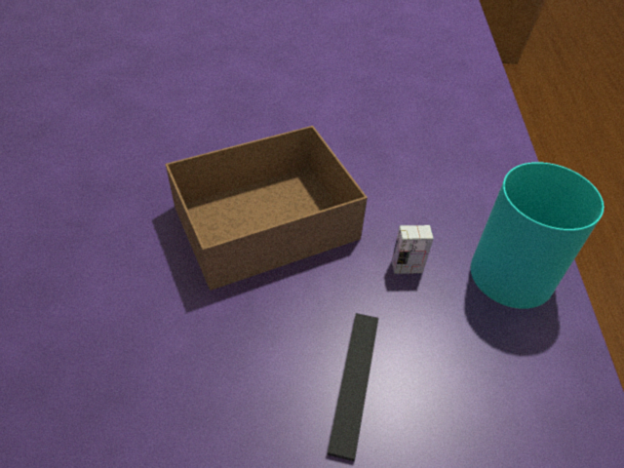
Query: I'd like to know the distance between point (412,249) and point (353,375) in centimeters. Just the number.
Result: 14.4
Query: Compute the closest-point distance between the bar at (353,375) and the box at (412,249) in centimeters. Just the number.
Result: 6.4
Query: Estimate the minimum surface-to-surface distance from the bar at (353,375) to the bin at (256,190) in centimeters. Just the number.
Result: 8.9
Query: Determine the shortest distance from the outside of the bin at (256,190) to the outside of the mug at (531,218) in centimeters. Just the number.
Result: 12.4
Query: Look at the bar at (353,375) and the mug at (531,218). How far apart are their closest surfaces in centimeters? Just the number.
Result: 12.0
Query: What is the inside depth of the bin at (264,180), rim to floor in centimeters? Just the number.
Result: 6.4
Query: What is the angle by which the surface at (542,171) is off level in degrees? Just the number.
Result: 90
